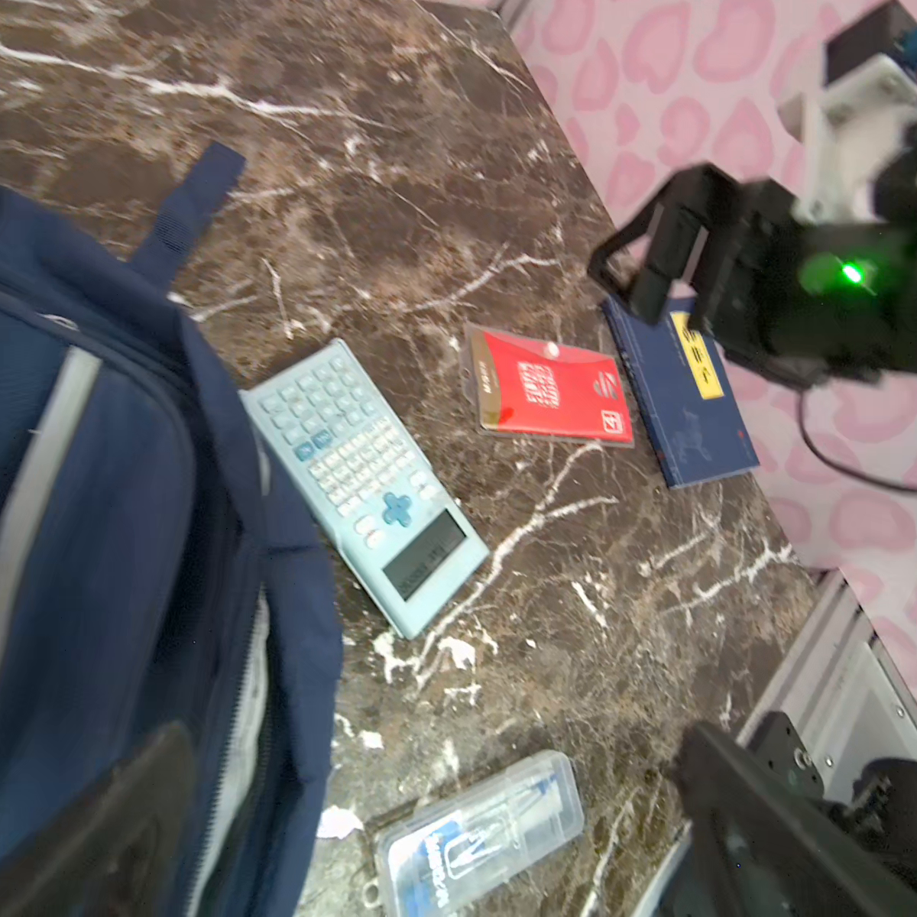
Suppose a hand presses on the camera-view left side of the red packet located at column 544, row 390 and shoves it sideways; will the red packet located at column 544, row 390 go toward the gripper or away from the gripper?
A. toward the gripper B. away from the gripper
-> B. away from the gripper
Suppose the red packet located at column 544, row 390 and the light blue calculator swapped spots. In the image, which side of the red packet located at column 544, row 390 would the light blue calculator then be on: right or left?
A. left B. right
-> B. right
